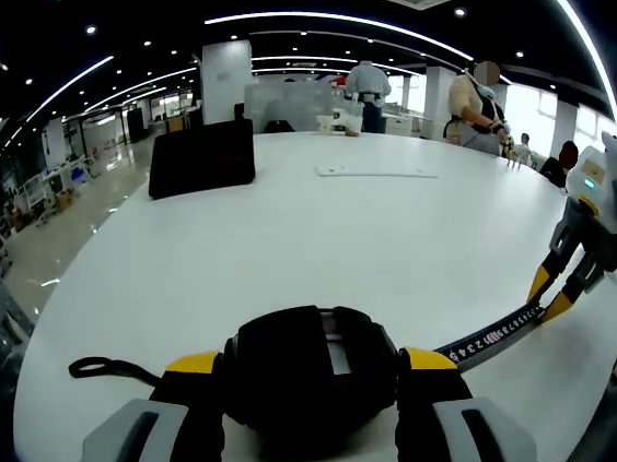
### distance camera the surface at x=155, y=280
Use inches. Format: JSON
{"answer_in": 8.4}

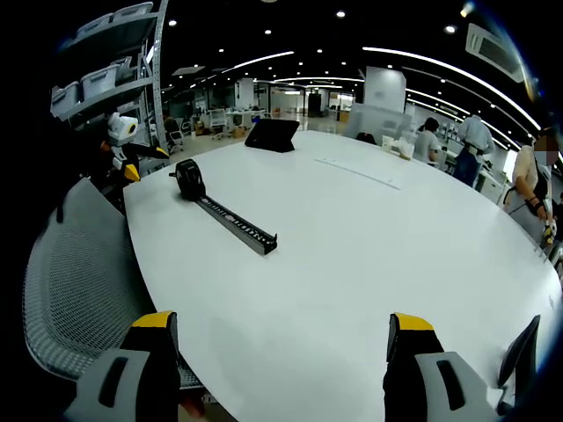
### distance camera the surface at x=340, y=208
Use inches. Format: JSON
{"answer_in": 13.4}

